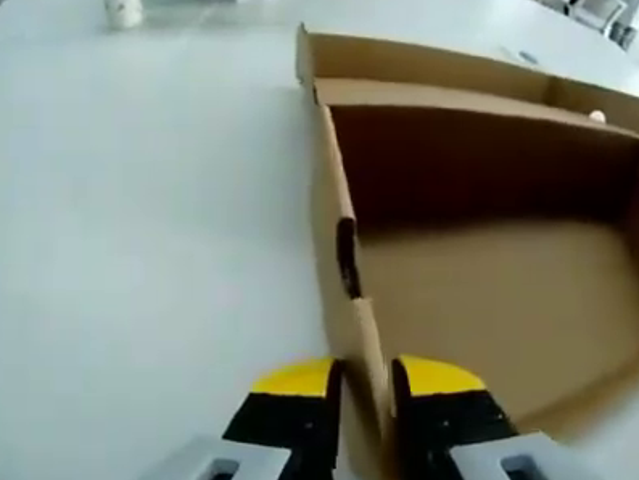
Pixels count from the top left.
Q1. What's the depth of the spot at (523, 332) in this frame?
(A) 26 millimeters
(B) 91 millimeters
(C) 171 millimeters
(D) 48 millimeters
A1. (C)

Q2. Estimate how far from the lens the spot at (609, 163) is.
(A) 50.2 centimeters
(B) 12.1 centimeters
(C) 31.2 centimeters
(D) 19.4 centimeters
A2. (D)

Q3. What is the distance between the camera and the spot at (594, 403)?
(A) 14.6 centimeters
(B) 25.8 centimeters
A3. (A)

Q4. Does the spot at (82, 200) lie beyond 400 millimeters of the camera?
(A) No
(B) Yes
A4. (A)

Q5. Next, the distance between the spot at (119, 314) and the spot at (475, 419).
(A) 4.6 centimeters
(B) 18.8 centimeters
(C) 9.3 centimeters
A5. (B)

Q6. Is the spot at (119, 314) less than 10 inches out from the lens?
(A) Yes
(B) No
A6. (A)

